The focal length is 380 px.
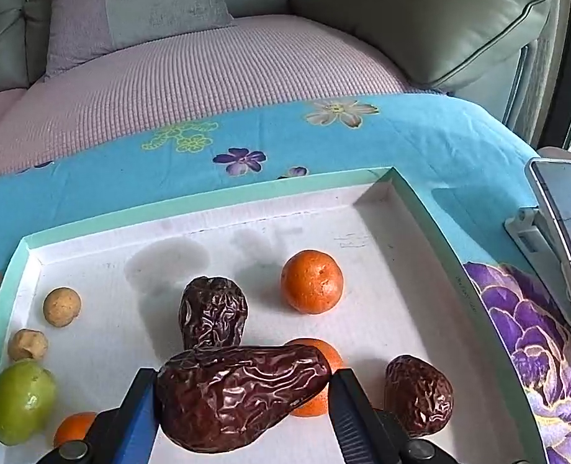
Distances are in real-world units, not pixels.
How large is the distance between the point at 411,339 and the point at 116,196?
26.5 cm

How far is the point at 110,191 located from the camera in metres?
0.320

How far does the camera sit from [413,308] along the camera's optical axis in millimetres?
219

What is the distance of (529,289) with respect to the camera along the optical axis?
22.0 cm

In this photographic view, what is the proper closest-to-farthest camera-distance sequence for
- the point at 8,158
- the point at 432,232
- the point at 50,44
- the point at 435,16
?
the point at 432,232, the point at 8,158, the point at 435,16, the point at 50,44

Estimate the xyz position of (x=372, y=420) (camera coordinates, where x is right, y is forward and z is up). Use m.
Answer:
(0.023, 0.086, -0.047)

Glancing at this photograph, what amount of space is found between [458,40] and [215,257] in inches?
18.30

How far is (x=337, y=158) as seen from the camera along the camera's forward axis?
0.337 meters

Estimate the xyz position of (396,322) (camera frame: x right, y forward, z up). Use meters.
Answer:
(0.066, 0.213, -0.051)

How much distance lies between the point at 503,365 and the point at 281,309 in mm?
132

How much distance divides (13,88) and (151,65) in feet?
1.848

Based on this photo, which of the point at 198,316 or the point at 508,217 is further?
the point at 508,217

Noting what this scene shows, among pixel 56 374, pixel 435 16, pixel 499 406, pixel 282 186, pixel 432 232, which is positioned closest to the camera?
pixel 499 406

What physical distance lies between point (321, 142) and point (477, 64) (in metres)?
0.319

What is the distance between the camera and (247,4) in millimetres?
820

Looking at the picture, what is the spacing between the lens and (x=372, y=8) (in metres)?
0.579

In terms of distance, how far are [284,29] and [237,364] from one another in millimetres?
681

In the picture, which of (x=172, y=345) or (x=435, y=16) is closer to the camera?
(x=172, y=345)

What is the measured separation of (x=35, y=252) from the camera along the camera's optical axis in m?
0.248

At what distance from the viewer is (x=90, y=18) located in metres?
0.616

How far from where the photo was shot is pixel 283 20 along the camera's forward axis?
0.716 m

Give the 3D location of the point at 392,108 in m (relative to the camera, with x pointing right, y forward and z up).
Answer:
(0.123, 0.407, 0.141)
